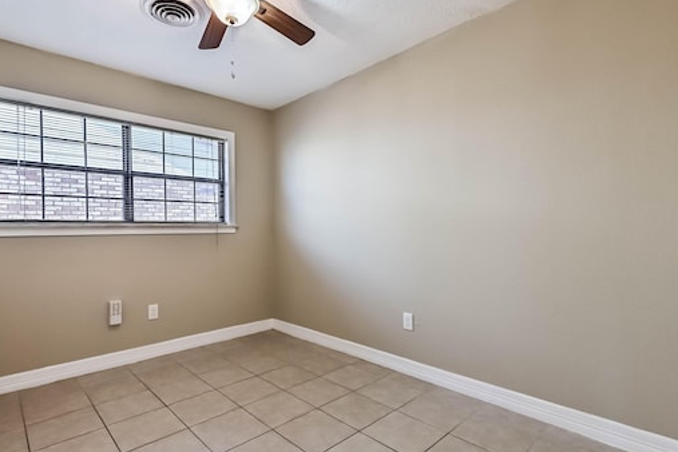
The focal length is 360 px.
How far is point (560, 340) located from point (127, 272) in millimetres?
3105

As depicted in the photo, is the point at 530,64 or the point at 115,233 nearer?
the point at 530,64

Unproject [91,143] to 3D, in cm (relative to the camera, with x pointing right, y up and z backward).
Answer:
(-199, 66, -266)

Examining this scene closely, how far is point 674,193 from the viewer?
5.99ft

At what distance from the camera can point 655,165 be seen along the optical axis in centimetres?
186

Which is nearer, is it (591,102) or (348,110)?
(591,102)

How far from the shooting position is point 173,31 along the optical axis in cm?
229

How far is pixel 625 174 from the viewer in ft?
6.37

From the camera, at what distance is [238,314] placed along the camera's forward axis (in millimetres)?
3601

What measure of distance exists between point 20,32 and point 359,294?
3099 mm

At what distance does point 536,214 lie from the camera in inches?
86.8

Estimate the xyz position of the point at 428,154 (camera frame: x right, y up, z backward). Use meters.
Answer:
(0.63, 0.52, -2.66)

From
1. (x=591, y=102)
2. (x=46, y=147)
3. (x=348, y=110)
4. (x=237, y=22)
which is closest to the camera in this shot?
(x=237, y=22)

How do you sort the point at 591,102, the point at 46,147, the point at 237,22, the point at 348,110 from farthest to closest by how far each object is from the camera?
the point at 348,110, the point at 46,147, the point at 591,102, the point at 237,22

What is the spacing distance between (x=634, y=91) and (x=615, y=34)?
321 millimetres

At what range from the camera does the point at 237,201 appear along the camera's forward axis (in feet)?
11.9

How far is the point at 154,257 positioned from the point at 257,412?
1.66m

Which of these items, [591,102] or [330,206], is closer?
[591,102]

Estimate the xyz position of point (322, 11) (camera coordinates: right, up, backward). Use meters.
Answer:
(-0.11, 1.32, -2.20)

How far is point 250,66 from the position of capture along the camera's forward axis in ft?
9.39

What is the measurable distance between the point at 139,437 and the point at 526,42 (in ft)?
10.3

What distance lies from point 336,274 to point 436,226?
3.52 ft

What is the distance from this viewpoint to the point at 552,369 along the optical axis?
2153mm
